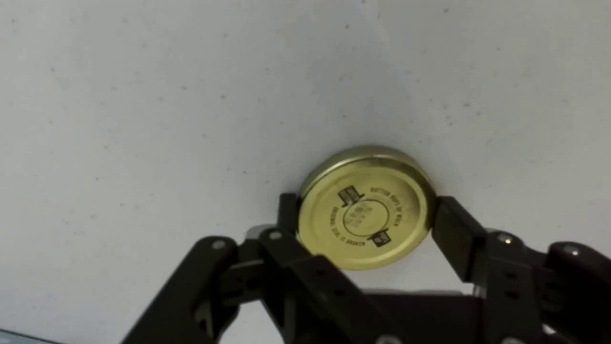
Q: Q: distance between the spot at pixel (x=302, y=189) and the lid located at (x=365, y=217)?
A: It's about 32 millimetres.
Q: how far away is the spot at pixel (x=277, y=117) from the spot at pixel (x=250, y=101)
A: It comes to 13 millimetres.
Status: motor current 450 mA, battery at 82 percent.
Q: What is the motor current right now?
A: 450 mA
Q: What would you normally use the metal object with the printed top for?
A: It looks like a jar lid, which is normally used to close a jar.
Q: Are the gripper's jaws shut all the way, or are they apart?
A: The jaws are partly open, with a lid between them.
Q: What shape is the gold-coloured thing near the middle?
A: It is round, like a flat disc.
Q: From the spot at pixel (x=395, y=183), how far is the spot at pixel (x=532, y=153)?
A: Straight line: 67 millimetres.
